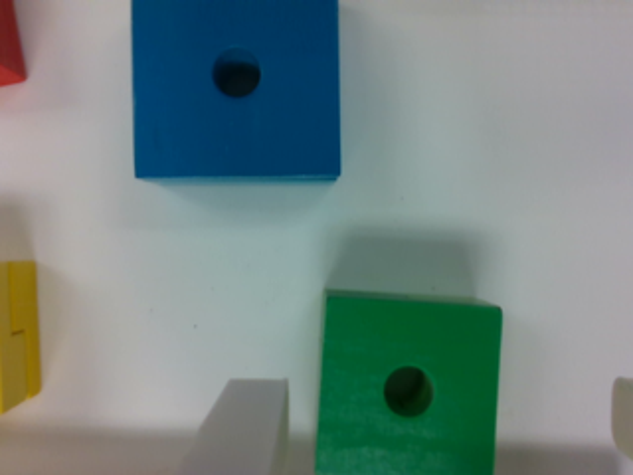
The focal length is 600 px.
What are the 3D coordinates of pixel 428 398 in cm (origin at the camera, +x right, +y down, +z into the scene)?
(3.7, 5.5, 20.6)

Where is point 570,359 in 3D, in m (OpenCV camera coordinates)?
(0.096, 0.047, 0.234)

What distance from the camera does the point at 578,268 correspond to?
0.234 m

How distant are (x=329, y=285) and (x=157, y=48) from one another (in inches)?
4.08

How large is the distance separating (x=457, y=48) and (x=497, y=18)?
0.019 m

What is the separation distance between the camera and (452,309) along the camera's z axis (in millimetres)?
203

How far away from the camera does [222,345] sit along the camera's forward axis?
9.08 inches

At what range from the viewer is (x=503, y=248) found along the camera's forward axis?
0.764 ft

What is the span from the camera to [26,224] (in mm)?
229

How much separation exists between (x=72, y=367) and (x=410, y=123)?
0.157 metres

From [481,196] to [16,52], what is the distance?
0.592 ft

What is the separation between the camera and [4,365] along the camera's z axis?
0.667ft

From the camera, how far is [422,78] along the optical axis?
0.761 ft

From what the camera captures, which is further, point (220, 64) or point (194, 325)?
point (194, 325)

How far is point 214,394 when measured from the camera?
23.1cm

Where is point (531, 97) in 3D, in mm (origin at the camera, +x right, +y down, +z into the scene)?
(81, -53, 233)

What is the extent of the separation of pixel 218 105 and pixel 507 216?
11.6cm

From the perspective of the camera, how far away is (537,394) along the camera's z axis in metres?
0.233

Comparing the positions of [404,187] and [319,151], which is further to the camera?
[404,187]

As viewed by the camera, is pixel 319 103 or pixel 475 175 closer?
pixel 319 103

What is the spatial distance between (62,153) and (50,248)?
36mm
